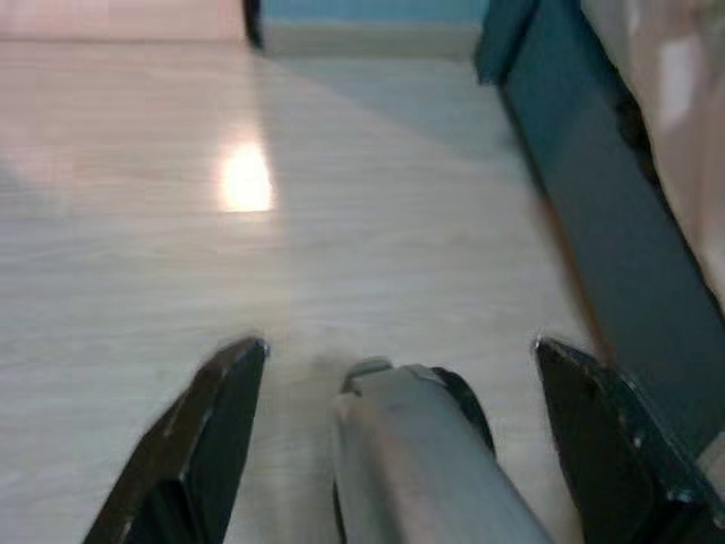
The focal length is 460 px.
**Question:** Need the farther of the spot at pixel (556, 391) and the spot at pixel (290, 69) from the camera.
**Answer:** The spot at pixel (290, 69)

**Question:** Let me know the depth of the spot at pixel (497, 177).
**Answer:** 84.1 cm

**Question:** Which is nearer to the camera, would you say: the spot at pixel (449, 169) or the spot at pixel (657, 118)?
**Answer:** The spot at pixel (657, 118)

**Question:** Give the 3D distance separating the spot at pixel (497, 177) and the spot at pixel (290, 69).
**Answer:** 43.4 cm

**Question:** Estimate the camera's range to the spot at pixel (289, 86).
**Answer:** 84.5 cm

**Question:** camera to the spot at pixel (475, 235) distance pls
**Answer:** 78.7 cm

